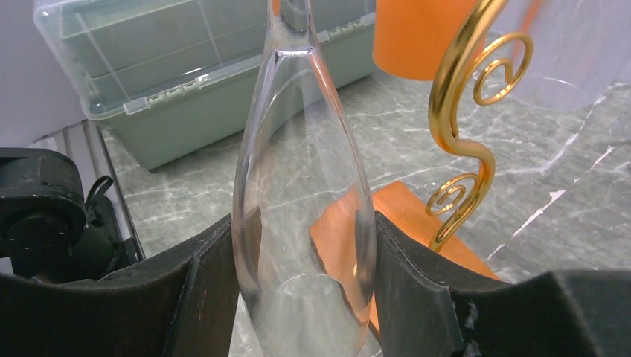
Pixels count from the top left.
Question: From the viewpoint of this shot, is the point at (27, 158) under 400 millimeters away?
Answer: Yes

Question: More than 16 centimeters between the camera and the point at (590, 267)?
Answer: Yes

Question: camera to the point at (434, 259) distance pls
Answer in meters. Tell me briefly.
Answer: The camera is separated from the point at (434, 259) by 0.089 meters.

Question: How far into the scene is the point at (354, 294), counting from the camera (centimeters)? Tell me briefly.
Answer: The point at (354, 294) sits 12.2 centimeters from the camera.

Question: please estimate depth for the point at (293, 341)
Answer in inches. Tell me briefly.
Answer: The camera is separated from the point at (293, 341) by 4.9 inches.

